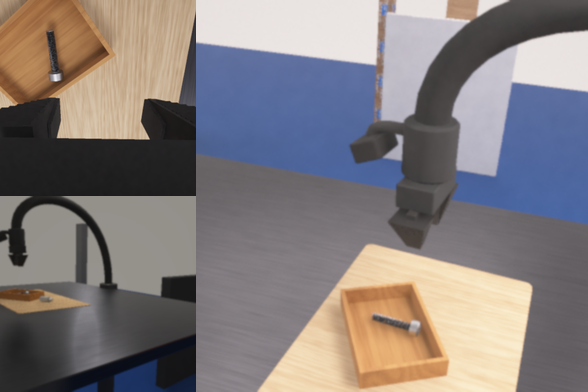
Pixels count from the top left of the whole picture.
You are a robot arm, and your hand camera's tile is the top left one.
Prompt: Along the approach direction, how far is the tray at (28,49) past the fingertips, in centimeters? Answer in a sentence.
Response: To be level with the tray at (28,49), the gripper must still advance 11.2 cm.

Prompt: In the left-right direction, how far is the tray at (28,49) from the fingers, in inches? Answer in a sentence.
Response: Laterally, the tray at (28,49) lies away from the gripper tips by 3.2 in left.

